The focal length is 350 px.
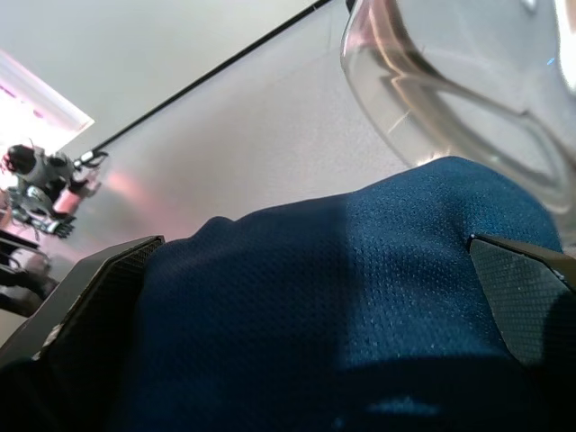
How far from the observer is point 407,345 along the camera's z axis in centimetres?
6.8

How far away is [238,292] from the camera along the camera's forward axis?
0.246ft

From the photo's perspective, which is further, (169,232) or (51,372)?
(169,232)

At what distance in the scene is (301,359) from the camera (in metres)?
0.067

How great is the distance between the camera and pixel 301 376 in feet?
0.216

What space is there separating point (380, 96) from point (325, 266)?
288 mm

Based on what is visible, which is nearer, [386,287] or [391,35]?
[386,287]

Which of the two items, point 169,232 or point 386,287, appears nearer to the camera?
point 386,287

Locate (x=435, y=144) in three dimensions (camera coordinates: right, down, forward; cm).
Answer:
(14.6, -7.0, 34.6)

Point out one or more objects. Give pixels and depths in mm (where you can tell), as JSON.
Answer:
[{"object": "cloth", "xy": [332, 298], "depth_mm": 73}, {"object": "glass porthole door", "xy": [433, 99]}]

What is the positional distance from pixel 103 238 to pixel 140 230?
0.295 m

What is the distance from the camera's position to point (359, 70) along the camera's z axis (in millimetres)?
301

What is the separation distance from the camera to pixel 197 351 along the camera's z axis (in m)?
0.071

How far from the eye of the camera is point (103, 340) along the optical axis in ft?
0.245

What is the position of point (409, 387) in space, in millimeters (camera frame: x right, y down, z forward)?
(23, 32, 66)

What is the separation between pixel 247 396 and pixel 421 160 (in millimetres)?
330

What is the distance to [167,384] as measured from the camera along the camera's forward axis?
0.233ft

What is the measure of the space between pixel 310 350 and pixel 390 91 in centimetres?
30.9
